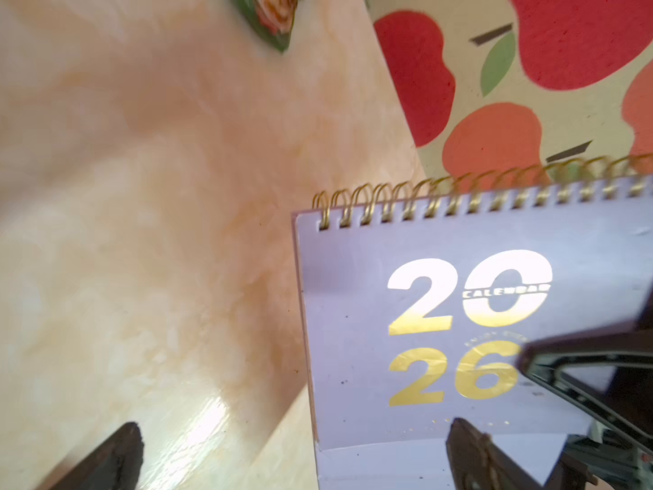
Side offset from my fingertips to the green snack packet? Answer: 22 mm to the left
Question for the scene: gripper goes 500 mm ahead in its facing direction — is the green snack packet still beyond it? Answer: no
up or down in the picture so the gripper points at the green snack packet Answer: up
